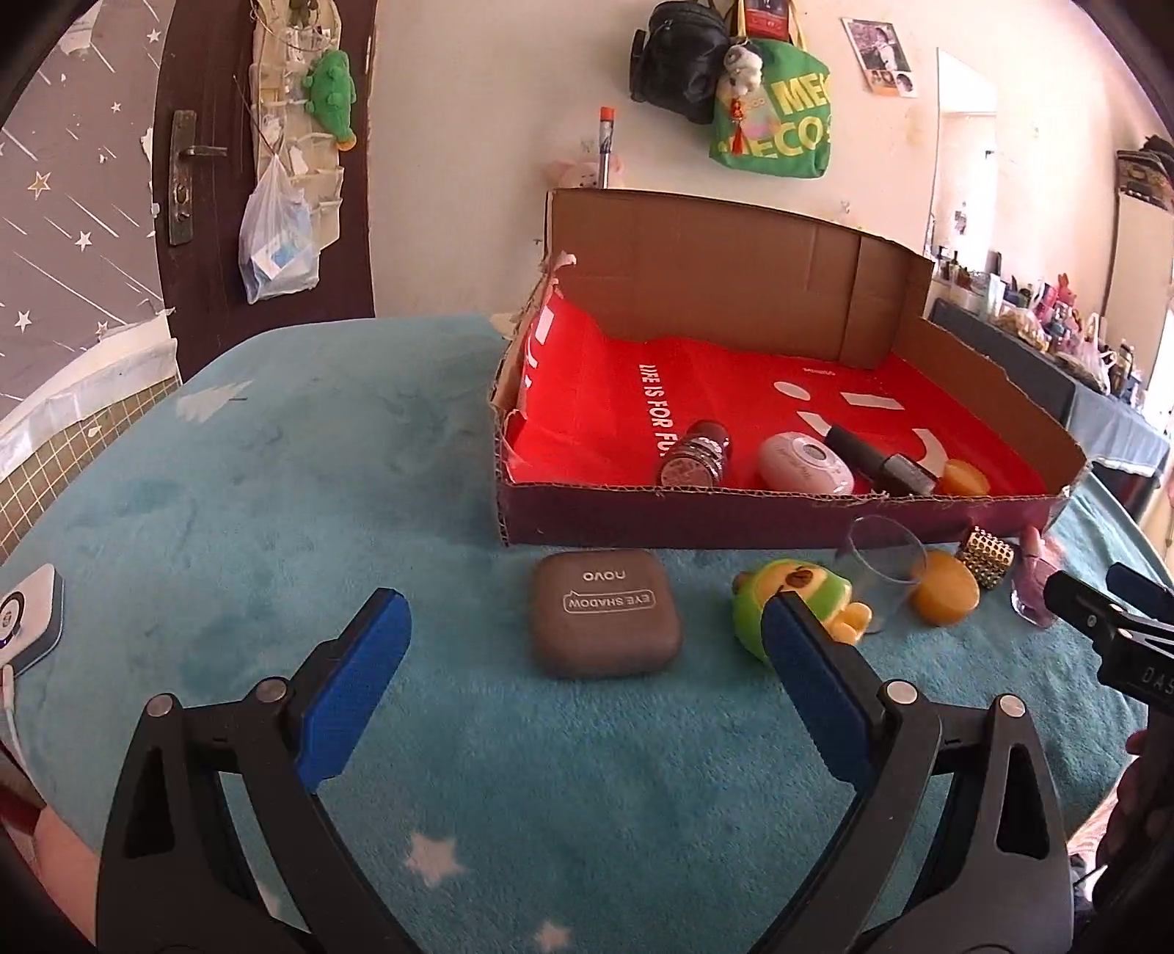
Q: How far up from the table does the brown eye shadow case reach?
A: approx. 17 millimetres
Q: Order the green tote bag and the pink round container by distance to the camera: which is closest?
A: the pink round container
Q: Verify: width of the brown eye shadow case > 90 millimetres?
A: no
